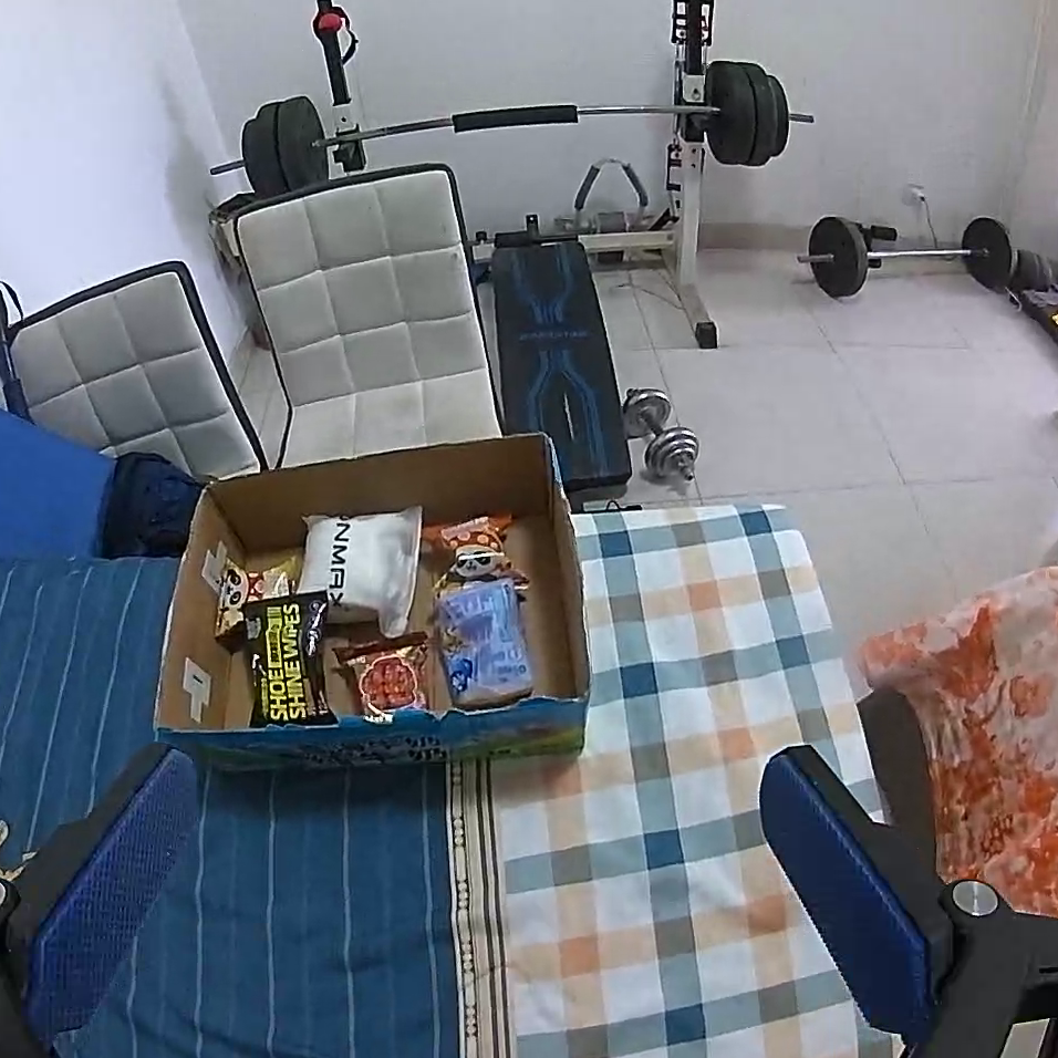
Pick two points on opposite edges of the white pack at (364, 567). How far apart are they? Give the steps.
Physical size: about 10.2 cm
Edge pixels: (304, 561), (415, 572)
Size in pixels = sqrt((415 - 304)^2 + (572 - 561)^2) = 112 px
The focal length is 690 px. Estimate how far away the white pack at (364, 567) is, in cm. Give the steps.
Depth = focal length * physical size / size in pixels = 690 * 10.2 / 112 = 62.8 cm
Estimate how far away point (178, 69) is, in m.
1.490
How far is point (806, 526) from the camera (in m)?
1.488
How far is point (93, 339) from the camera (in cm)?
99.3
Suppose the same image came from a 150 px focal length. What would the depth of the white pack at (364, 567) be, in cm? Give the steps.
Depth = focal length * physical size / size in pixels = 150 * 10.2 / 112 = 13.7 cm
